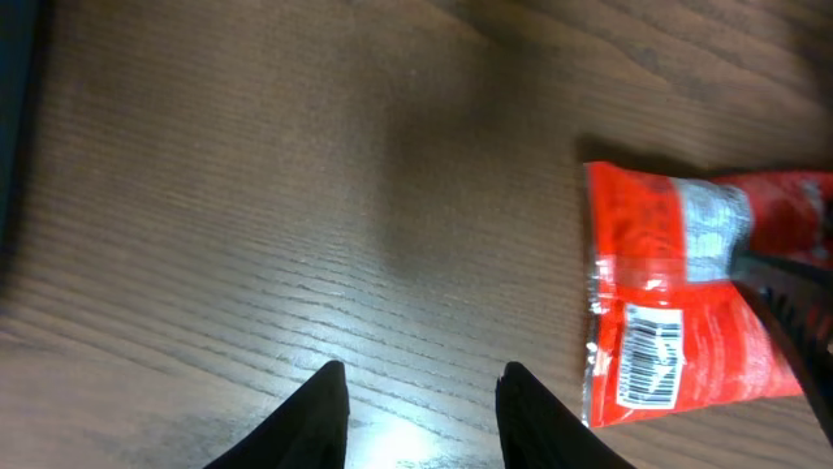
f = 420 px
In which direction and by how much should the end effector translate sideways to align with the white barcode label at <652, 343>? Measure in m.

0.095 meters to the right

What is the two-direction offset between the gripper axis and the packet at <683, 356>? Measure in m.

0.107 meters to the right / 0.046 meters down

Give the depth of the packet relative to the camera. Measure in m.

~0.169 meters

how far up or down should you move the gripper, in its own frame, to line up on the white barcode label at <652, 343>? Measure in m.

0.042 meters down

